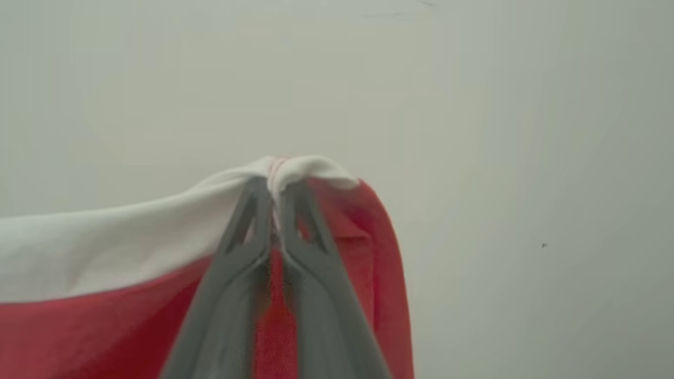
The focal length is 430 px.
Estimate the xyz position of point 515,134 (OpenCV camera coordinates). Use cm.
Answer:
(22.8, -7.0, 57.0)

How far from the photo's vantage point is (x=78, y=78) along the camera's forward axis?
57.6 cm

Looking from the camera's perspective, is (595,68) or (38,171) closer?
(595,68)

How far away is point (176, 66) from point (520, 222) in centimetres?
51.0

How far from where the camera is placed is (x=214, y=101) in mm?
592

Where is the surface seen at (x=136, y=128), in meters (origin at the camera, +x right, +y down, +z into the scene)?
(-0.295, -0.090, 0.604)

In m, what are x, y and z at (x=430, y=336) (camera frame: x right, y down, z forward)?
(0.128, 0.202, 0.607)

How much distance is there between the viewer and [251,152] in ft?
1.942

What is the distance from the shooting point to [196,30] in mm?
562

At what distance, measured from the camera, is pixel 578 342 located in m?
0.592

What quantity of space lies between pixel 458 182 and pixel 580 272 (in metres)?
0.194

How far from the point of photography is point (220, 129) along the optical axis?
596mm

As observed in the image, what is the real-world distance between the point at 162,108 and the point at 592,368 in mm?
685

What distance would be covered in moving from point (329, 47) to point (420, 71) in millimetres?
122

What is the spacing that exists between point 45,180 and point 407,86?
551mm

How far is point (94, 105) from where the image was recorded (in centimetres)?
59.0

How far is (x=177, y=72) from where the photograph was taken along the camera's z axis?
22.80 inches

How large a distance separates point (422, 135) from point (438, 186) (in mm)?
71

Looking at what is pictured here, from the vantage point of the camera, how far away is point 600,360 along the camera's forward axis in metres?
0.591
